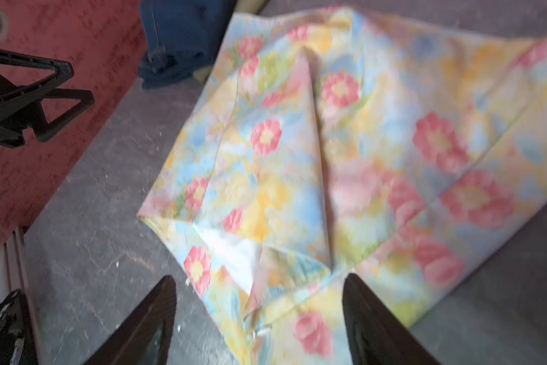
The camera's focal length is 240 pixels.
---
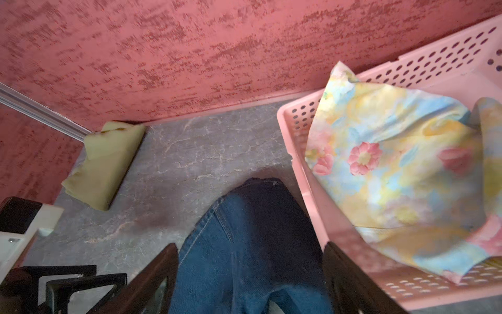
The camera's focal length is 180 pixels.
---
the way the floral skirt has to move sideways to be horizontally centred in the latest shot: left.
